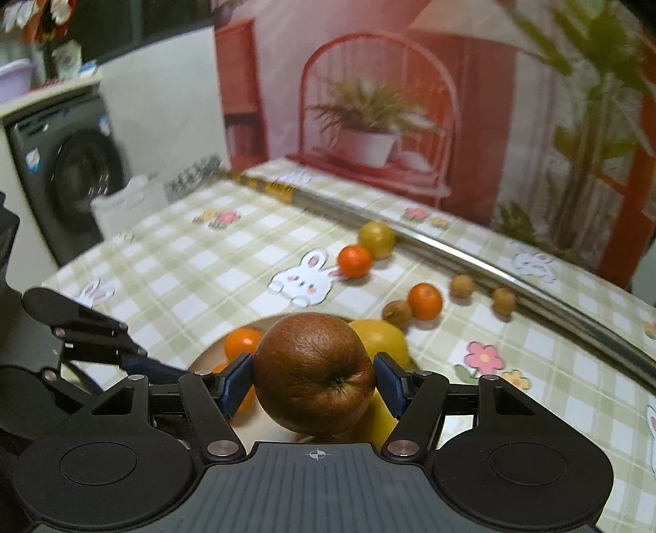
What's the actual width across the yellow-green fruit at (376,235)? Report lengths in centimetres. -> The yellow-green fruit at (376,235) is roughly 4.7 centimetres across.
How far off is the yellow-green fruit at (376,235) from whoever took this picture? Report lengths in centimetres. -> The yellow-green fruit at (376,235) sits 36.1 centimetres from the camera.
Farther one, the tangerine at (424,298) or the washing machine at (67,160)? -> Checking the tangerine at (424,298) against the washing machine at (67,160), the farther from the camera turns out to be the washing machine.
